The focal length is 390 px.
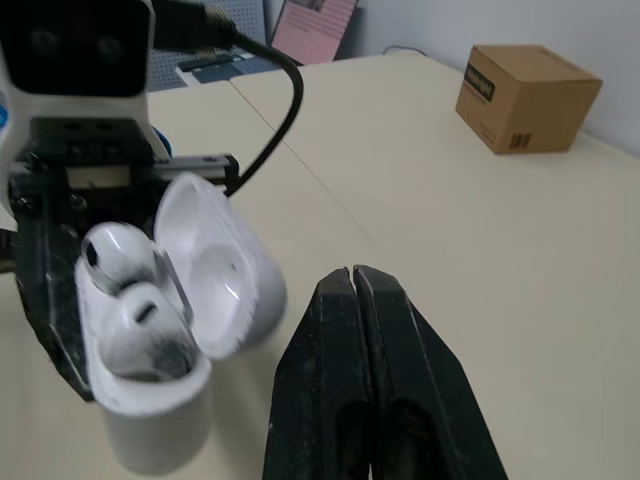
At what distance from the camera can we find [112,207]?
0.465ft

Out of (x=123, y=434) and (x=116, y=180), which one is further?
(x=116, y=180)

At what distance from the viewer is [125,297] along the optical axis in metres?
0.078

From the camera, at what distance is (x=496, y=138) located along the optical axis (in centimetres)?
48.0

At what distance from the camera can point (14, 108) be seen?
12.2cm

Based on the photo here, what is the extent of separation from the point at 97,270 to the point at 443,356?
72mm

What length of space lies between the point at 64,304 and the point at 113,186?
0.200ft

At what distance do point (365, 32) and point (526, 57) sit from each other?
519 mm

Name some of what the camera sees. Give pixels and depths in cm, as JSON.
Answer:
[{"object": "case", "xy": [150, 424], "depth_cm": 7.1}, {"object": "lid", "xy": [214, 266], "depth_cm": 8.8}]

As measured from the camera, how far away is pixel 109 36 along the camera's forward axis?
0.398 ft

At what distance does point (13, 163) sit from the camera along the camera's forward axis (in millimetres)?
130

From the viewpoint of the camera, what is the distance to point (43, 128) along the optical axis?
12.9cm

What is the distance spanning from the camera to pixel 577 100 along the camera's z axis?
44.6cm

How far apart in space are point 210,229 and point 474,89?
53.2cm

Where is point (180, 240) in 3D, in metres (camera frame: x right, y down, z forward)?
(-0.037, -0.001, 0.102)

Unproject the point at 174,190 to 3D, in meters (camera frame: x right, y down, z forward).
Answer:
(-0.041, -0.014, 0.108)

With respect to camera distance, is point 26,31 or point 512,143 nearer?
point 26,31

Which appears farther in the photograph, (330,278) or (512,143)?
(512,143)
